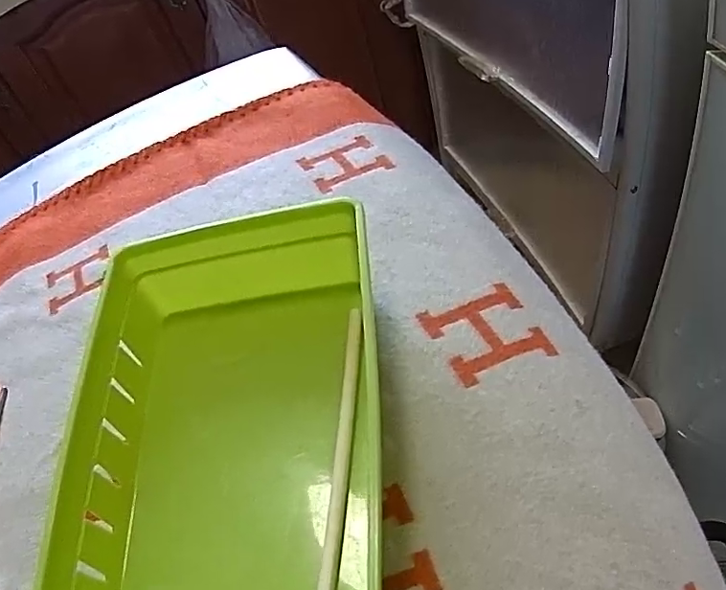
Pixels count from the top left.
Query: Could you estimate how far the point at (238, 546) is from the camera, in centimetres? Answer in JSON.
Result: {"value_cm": 20.1}
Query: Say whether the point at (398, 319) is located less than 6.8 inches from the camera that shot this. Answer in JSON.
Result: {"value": false}
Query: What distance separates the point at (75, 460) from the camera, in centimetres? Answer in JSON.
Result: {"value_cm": 19.1}
